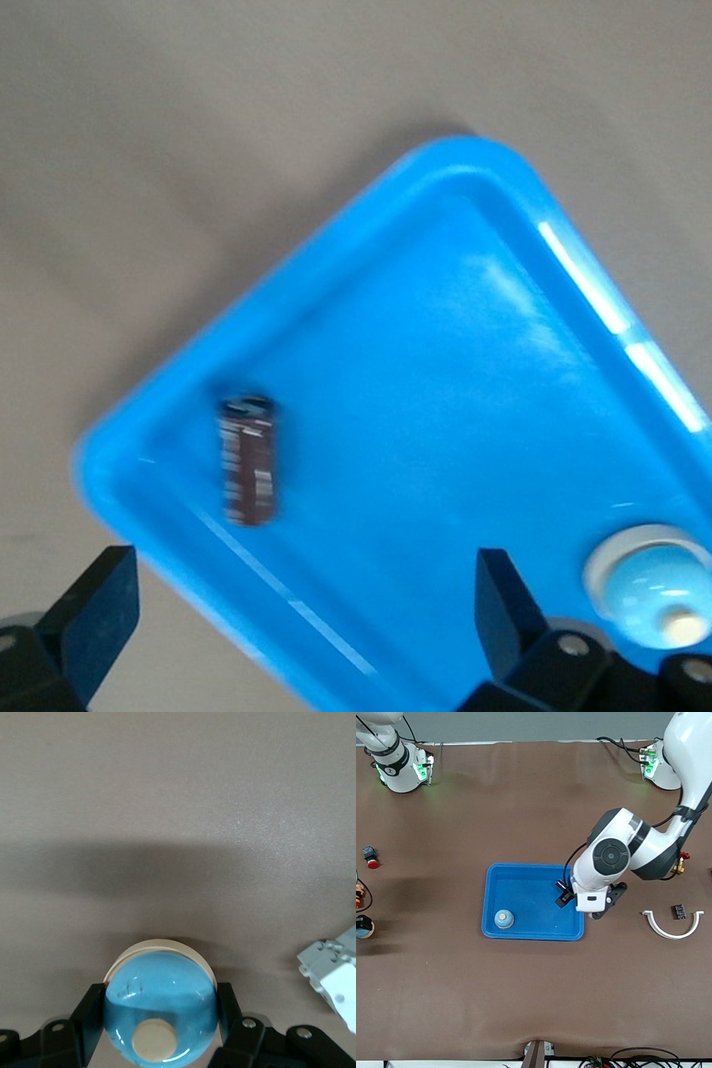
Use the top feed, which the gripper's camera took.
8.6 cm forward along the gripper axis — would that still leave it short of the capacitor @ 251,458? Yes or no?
yes

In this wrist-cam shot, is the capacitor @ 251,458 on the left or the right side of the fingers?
left

